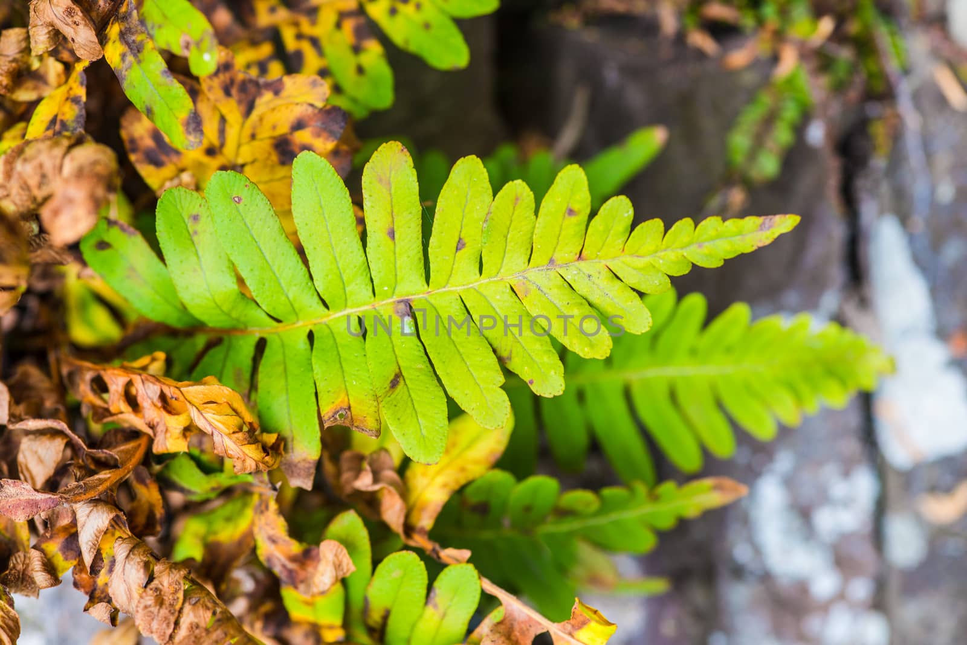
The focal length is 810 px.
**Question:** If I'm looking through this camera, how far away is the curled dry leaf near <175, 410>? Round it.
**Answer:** ~17 centimetres

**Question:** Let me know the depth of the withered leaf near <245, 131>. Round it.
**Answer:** ~18 centimetres

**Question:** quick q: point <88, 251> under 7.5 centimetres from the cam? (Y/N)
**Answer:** N

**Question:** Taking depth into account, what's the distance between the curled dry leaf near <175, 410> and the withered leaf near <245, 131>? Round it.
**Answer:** ~6 centimetres

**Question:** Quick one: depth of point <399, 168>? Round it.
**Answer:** ~16 centimetres

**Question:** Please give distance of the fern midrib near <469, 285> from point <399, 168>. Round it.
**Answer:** ~3 centimetres

